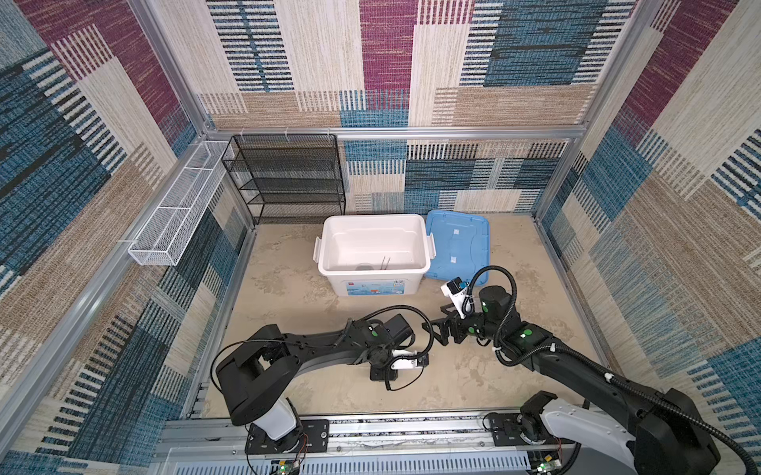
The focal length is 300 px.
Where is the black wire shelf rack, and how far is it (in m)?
(278, 177), 1.117 m
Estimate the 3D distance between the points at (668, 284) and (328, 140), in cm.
98.1
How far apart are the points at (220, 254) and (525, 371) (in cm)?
104.1
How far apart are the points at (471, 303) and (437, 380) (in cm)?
26.9
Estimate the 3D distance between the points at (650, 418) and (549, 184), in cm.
92.3
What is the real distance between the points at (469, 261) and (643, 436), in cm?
70.6
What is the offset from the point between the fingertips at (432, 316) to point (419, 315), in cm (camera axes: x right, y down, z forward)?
-4.5, -2.4, -9.2
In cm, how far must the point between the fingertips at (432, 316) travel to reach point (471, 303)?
13.0
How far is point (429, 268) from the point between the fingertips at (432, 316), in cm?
14.0
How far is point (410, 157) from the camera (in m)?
1.08
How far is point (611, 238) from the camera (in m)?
0.89
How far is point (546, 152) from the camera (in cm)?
107.5
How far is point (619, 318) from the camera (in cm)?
86.1
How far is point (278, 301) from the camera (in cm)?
100.5
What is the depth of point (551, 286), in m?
1.03
